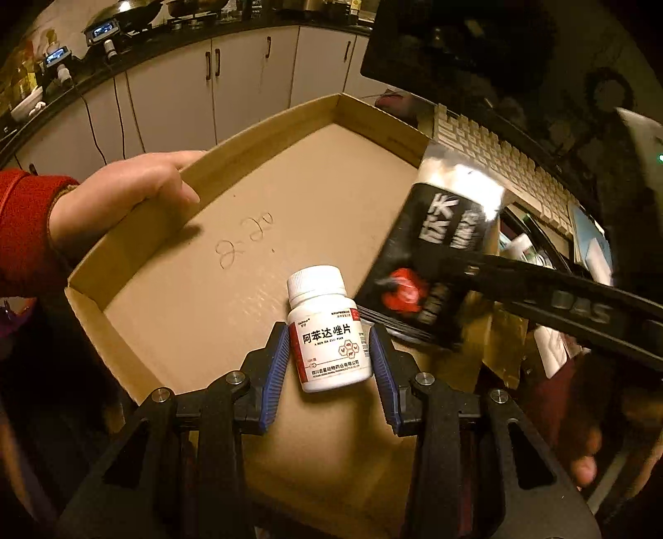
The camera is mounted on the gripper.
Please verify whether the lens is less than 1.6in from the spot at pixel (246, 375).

No

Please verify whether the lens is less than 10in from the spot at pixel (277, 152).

Yes

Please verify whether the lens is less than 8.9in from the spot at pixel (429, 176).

Yes

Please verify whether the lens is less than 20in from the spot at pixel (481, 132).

Yes

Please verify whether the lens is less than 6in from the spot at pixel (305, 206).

No

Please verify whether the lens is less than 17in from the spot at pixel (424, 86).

Yes

